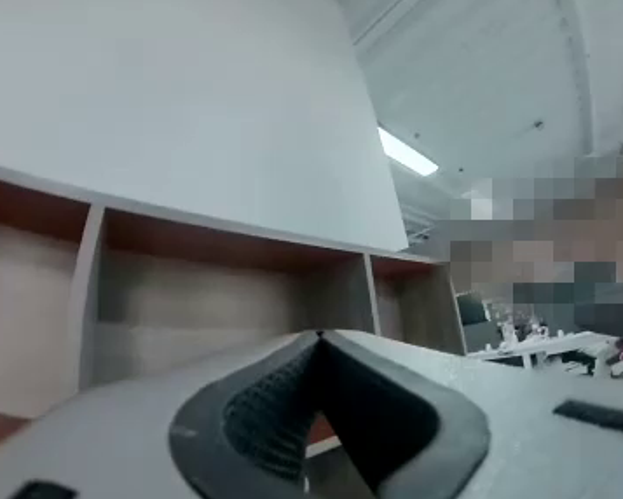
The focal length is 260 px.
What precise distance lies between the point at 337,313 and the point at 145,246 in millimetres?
263

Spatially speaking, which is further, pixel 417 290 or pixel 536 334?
pixel 536 334

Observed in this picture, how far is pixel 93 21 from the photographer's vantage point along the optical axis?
28.3 cm

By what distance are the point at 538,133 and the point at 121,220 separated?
12.747 ft

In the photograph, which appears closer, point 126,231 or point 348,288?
point 126,231

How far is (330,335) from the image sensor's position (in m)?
0.106

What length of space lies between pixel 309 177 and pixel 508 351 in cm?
225.0

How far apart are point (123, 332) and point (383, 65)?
2212mm

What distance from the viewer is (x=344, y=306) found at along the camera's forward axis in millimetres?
370

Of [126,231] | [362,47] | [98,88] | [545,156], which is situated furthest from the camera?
[545,156]

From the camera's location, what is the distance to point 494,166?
304.3cm

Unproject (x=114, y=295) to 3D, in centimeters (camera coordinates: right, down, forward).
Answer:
(-22.2, 6.0, 26.2)

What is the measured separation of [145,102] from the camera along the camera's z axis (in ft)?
1.134

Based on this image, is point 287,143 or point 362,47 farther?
point 362,47

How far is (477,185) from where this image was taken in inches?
138.08

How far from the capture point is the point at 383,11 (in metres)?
1.254

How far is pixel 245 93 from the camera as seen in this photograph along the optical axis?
497mm

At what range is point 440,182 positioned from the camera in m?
3.406

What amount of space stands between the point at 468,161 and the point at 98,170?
3665 millimetres

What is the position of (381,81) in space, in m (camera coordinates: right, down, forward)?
(0.580, -1.362, 1.830)

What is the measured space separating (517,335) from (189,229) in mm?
2589

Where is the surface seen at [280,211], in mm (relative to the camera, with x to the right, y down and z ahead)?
(-59, -69, 483)

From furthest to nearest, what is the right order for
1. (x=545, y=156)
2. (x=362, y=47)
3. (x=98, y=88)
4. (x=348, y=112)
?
(x=545, y=156) → (x=362, y=47) → (x=348, y=112) → (x=98, y=88)
